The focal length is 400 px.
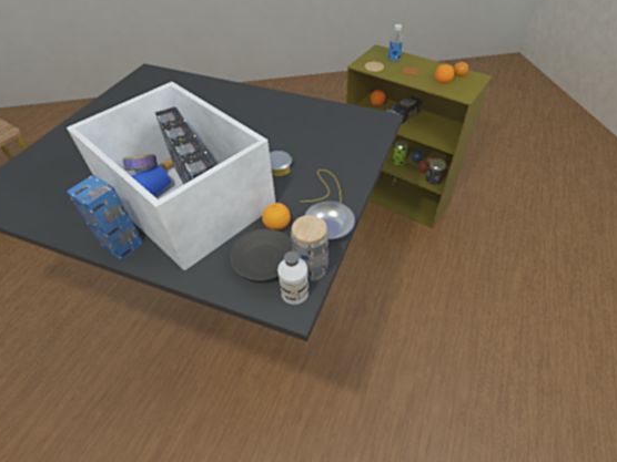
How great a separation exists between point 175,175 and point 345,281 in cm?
106.1

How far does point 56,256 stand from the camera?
215.7 centimetres

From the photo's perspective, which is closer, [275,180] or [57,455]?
[275,180]

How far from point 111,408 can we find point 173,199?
3.993ft

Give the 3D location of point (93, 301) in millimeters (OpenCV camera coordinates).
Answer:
(-1029, 340, 1966)

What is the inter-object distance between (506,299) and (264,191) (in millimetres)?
1428

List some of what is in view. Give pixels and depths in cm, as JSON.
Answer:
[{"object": "can", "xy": [140, 162], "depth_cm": 107.9}, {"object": "cup", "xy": [152, 180], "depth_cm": 110.3}, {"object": "bowl", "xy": [334, 217], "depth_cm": 108.0}, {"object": "jar", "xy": [311, 245], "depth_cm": 85.3}]

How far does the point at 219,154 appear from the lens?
116.6 centimetres

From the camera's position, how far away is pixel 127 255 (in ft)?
3.34

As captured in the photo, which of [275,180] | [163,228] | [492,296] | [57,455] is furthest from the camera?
[492,296]

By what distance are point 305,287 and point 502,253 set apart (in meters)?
1.57

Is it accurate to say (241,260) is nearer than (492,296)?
Yes

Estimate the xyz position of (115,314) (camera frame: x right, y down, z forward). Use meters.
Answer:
(-0.901, 0.390, 1.918)

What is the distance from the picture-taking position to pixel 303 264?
33.81 inches

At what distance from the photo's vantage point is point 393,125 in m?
1.36

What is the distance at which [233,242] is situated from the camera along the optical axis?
1.04 meters

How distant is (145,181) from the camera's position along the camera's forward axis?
1092 millimetres

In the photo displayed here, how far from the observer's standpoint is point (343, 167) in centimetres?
122.2
